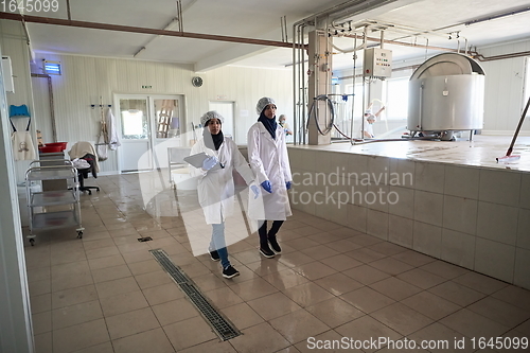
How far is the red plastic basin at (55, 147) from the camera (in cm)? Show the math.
Edges: (44, 146), (67, 144)
Physical size ≈ 36.5 cm
Size in the image = sqrt((67 - 44)^2 + (146 - 144)^2) = 23 px
Focal length ≈ 350 px
Depth = focal length * physical size / size in the image = 350 * 36.5 / 23 = 555.4 cm
